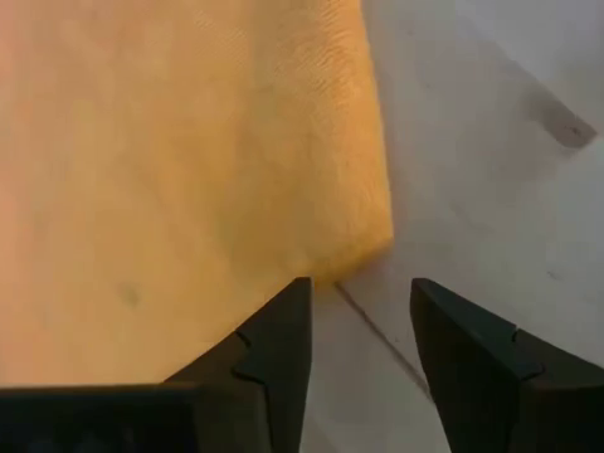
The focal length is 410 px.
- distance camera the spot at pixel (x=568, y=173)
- 4.7 inches
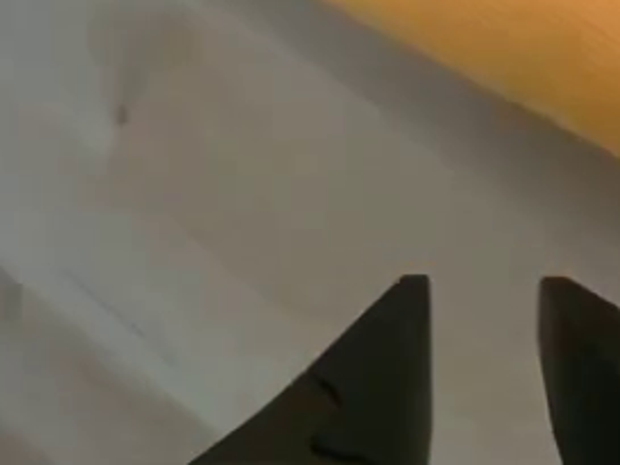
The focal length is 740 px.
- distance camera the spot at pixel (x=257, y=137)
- 6.6 inches
